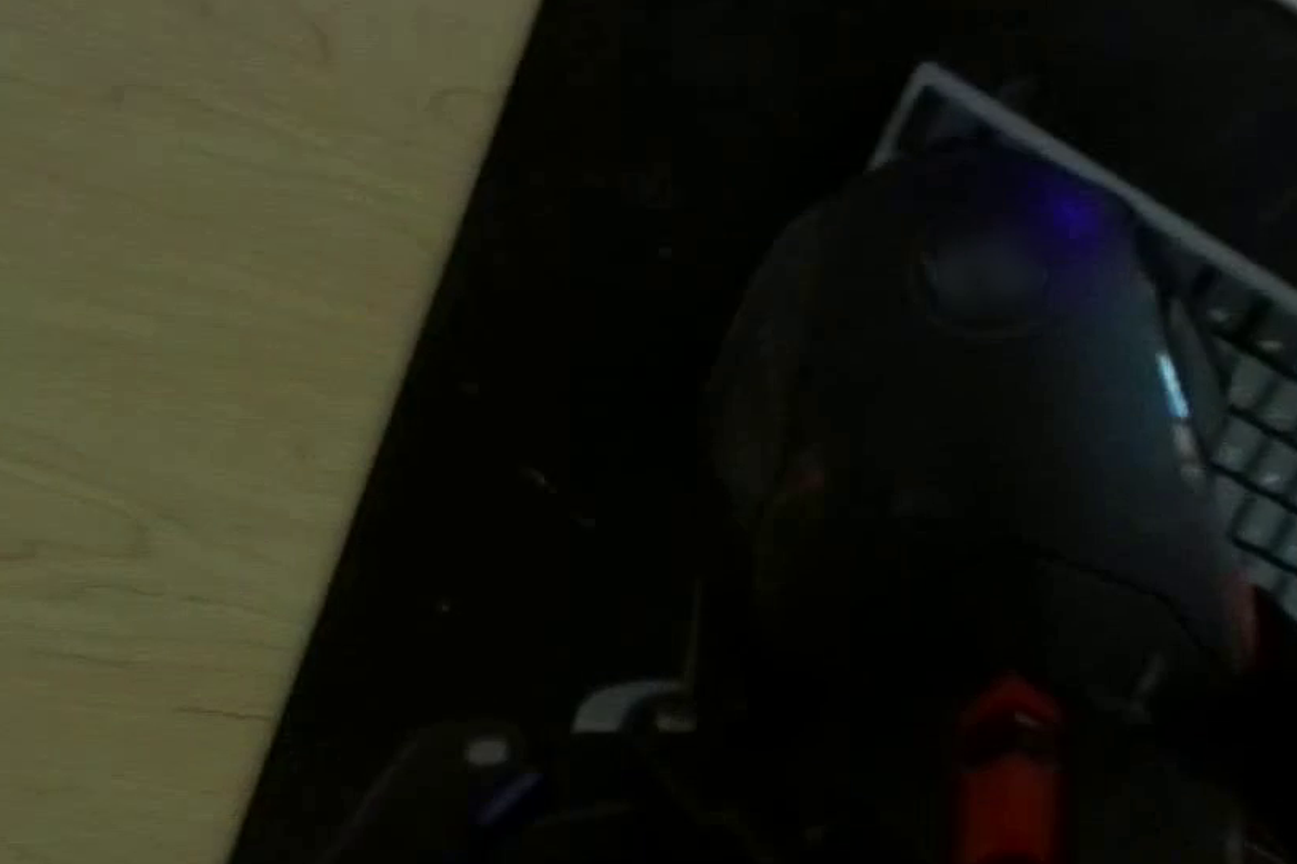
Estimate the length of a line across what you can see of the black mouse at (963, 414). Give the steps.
Real span: about 6.3 cm
Opposite edges: (924, 154), (1003, 675)
Apparent span = sqrt((1003 - 924)^2 + (675 - 154)^2) = 527 px
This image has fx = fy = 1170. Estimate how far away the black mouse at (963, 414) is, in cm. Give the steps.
Depth = focal length * real span / apparent span = 1170 * 6.3 / 527 = 14.0 cm
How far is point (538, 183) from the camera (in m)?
0.34
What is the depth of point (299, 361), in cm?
34.4
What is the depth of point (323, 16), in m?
0.32
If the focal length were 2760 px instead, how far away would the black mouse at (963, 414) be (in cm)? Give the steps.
Depth = focal length * real span / apparent span = 2760 * 6.3 / 527 = 33.0 cm
